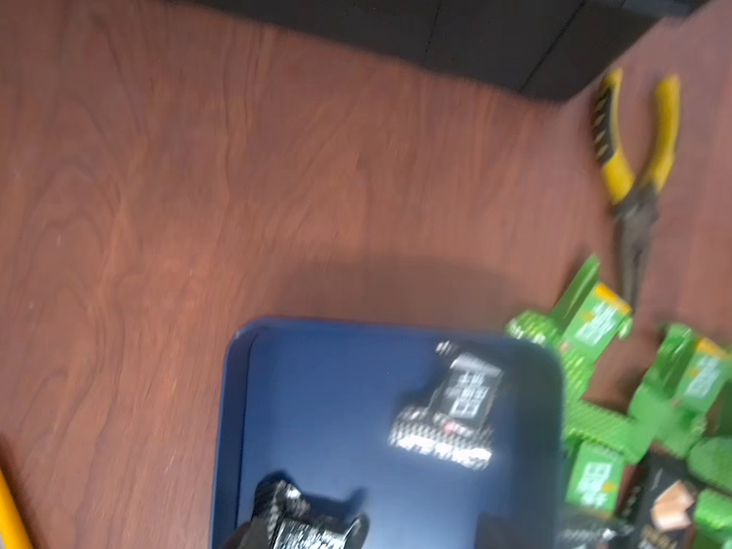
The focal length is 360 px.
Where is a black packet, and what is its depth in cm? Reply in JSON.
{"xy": [665, 490], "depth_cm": 25.3}
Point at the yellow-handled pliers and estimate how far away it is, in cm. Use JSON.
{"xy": [633, 199], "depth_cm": 25.5}
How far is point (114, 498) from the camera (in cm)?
23.2
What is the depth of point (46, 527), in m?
0.228
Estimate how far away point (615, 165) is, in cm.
25.7
